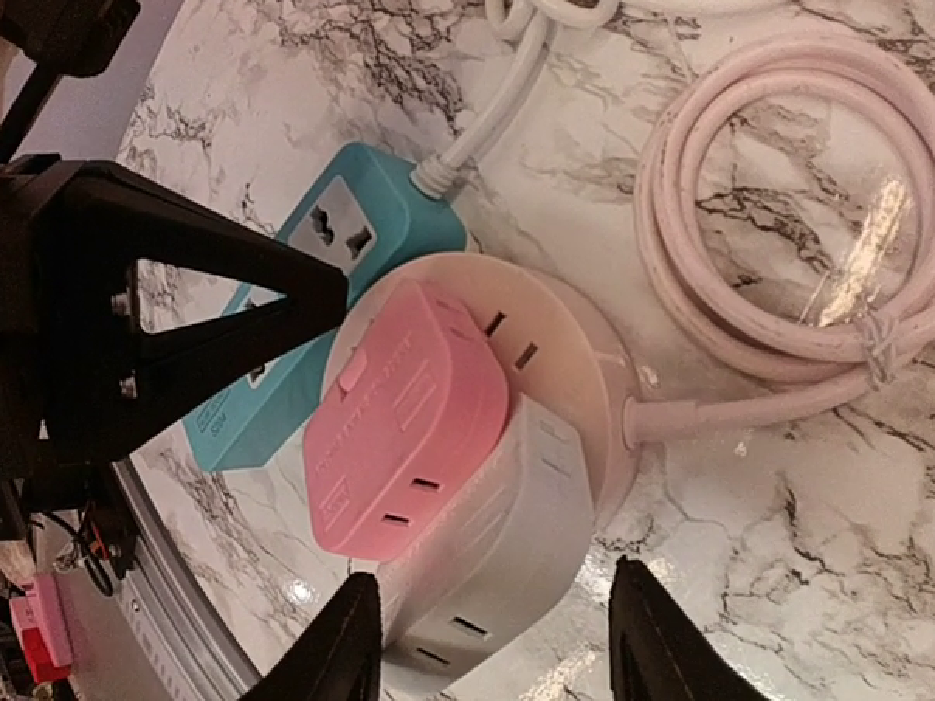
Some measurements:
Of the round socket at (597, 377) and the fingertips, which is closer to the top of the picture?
the round socket at (597, 377)
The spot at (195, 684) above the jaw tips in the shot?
no
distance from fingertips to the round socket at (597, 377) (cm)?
5.8 centimeters
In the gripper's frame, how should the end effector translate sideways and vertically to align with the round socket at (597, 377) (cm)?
2.7 centimeters right / 2.1 centimeters up
